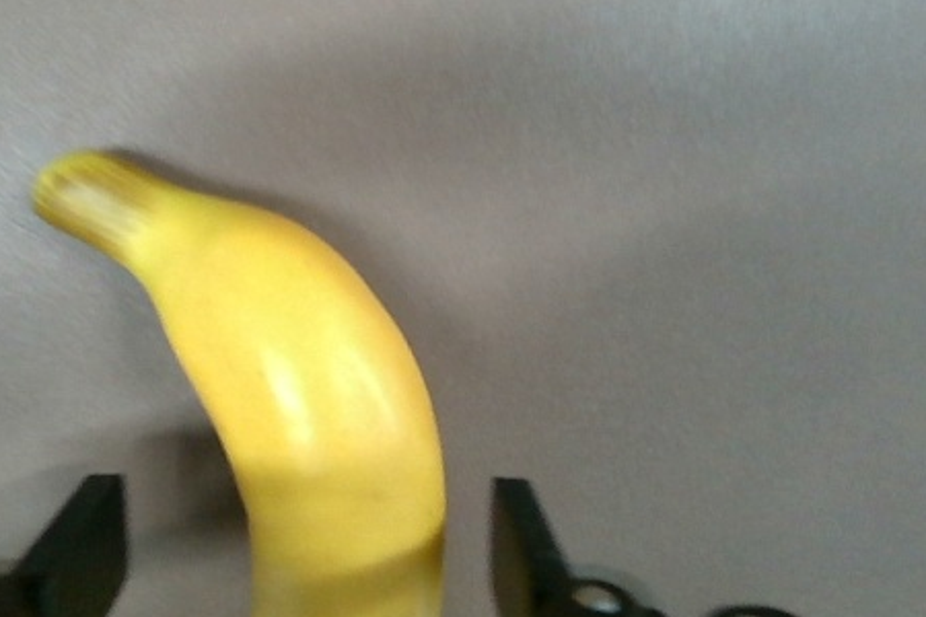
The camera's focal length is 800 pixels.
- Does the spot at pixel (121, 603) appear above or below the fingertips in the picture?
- below
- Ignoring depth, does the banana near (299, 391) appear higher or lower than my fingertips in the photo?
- higher
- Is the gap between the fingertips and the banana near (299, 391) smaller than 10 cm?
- yes
